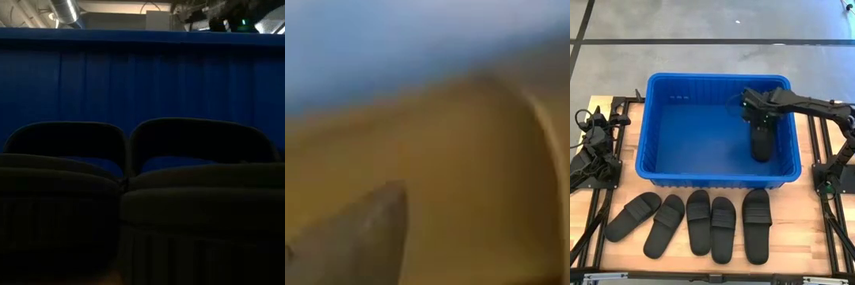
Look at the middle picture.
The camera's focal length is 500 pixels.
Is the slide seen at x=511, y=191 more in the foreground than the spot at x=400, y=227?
No.
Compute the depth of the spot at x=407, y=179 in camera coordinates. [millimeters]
176
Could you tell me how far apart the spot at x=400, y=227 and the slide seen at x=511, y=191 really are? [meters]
0.077
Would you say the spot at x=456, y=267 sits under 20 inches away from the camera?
Yes.
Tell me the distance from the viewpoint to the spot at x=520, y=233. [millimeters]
182
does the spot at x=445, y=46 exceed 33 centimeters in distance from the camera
No.
